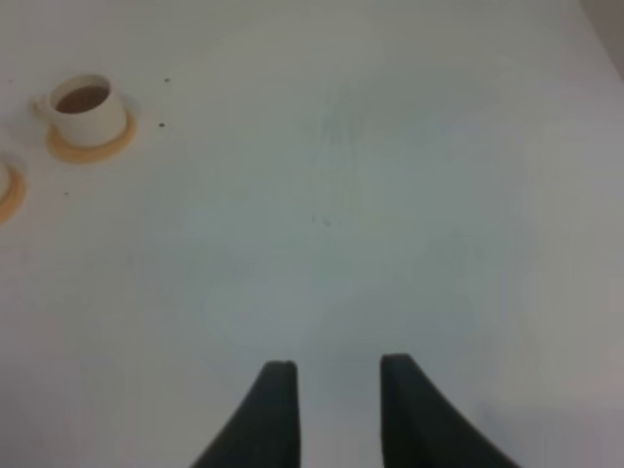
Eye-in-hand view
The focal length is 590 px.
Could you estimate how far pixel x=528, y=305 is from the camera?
40.6 centimeters
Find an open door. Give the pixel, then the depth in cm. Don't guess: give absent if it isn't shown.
absent
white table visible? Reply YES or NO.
YES
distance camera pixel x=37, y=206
47.4 centimeters
